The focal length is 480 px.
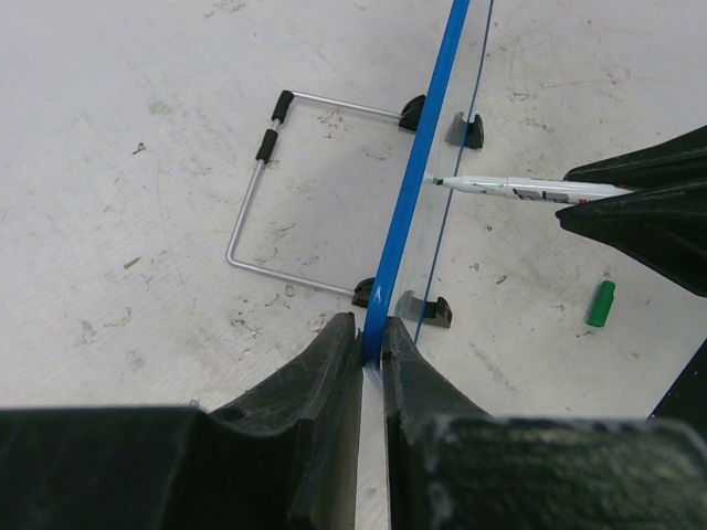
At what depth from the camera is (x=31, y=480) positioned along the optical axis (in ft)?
0.108

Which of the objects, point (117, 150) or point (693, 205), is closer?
point (693, 205)

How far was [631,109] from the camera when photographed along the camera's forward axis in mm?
449

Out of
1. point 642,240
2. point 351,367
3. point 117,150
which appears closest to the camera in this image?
point 351,367

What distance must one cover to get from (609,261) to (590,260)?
0.058 feet

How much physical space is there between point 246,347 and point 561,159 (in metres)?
0.314

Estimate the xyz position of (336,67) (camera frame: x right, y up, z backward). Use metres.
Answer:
(-0.014, 0.172, -0.421)

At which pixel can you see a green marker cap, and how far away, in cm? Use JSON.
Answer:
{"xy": [602, 303], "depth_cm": 37.4}

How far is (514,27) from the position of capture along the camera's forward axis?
0.463 m

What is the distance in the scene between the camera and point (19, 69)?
1.265 feet

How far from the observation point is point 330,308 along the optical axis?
1.159 ft

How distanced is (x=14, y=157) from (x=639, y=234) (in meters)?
0.410

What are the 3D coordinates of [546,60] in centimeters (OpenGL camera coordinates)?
(18.9, 20.0, -45.5)

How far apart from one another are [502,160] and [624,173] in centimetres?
21.5

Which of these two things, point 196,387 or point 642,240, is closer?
point 642,240

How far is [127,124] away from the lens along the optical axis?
0.381 m

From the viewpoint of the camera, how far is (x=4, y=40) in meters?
0.392

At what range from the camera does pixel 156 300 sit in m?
0.341
